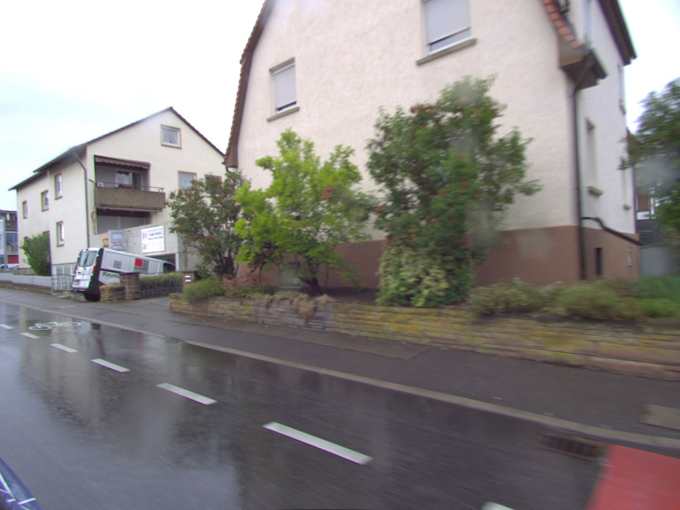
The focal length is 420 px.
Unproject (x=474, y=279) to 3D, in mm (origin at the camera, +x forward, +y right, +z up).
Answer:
(6614, 2076, -374)

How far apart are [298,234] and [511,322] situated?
14.9ft

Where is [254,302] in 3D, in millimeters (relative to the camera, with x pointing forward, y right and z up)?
(8876, -1802, -966)

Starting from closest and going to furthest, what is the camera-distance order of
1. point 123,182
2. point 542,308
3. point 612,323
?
point 612,323 < point 542,308 < point 123,182

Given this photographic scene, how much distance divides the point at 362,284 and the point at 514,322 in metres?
4.73

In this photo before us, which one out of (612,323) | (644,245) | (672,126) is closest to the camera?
(612,323)

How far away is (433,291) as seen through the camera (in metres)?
6.52

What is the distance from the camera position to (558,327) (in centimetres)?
513

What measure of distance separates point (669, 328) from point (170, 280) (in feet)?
47.8

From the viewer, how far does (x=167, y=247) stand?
54.8 ft

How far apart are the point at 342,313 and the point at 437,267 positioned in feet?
5.94

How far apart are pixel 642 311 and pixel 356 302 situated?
407 centimetres

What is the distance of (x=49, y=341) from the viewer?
26.0 metres

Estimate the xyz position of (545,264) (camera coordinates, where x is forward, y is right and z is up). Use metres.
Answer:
(7.44, 3.55, -0.17)

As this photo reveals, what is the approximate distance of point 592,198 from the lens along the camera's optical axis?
24.2ft

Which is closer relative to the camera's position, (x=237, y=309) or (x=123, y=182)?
(x=237, y=309)

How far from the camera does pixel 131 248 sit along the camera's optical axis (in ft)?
61.5

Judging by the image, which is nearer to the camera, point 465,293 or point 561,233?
point 465,293

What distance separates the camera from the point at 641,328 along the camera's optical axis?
468 cm

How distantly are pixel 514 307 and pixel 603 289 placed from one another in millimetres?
1005

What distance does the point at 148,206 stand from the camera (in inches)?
934

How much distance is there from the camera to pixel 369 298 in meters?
7.88
